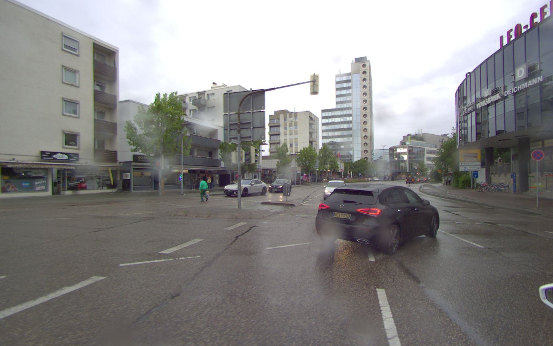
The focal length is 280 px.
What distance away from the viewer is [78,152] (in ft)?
85.2

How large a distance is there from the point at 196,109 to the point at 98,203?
50077 millimetres

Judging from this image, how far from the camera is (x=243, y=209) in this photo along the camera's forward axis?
11538 mm

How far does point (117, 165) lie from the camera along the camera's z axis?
29613mm

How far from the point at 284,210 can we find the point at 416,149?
3499 centimetres

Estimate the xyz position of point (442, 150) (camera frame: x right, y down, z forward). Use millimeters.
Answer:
(22958, -3377, 39690)

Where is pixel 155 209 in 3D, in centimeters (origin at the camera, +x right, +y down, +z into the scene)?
(-511, 139, 1181)

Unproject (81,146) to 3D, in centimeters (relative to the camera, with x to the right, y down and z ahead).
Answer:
(-1826, -256, 2621)

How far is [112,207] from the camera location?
12.6 metres

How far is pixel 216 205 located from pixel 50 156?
20095 mm

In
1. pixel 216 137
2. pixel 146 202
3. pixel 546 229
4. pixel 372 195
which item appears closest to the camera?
pixel 372 195

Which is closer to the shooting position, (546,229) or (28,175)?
(546,229)

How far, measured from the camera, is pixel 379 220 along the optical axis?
5.91m

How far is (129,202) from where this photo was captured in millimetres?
14791

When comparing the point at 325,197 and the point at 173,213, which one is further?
the point at 173,213

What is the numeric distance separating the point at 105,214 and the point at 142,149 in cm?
2222

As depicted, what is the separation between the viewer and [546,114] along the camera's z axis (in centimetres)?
1605

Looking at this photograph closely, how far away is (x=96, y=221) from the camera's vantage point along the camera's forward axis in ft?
29.1

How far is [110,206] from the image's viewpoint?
42.2 feet

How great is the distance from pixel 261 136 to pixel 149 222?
7.07 meters

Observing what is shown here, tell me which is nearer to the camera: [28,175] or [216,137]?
[28,175]

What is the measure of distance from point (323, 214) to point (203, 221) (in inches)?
189

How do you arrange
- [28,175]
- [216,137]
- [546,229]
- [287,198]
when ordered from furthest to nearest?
1. [216,137]
2. [28,175]
3. [287,198]
4. [546,229]
